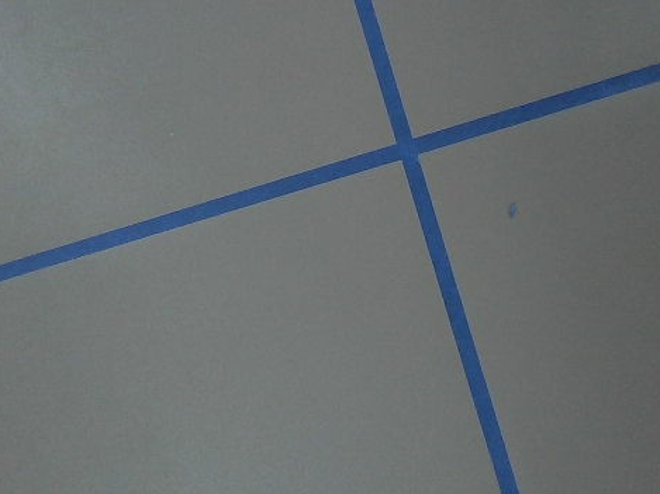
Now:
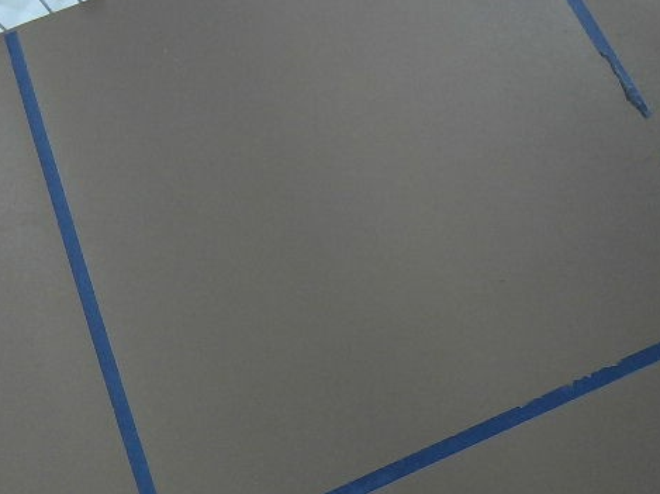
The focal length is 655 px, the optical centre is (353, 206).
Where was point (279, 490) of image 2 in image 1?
[520, 88]
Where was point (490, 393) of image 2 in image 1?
out of view
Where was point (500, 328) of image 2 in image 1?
out of view
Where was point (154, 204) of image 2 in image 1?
out of view
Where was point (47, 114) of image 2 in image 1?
out of view
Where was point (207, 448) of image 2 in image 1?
[446, 41]
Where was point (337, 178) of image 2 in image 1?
out of view
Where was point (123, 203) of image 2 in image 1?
out of view
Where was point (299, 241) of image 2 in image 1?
out of view
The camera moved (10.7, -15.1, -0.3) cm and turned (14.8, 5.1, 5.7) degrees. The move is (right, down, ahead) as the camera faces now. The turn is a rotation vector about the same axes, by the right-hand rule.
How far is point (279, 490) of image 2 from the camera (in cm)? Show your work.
Same point in image 1: (520, 88)
Lens distortion: small
Corrected for the turn = (520, 88) rotated by (-14.8, -5.1, -5.7) degrees = (453, 246)
Shift in y = 246 - 490 = -244 px
Pixels from centre = 246 - 206 = 40 px
Depth = (focal length * move down - pixels from centre * move ahead) / shift = (655 * (-15.1) - 40 * (-0.3)) / (-244) = (-9890.5 - (-12)) / (-244) = -9878.5 / (-244) = 40.5 cm
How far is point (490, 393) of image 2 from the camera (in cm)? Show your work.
Same point in image 1: out of view, so can't triangulate
Estimated depth ≈ 41.5 cm
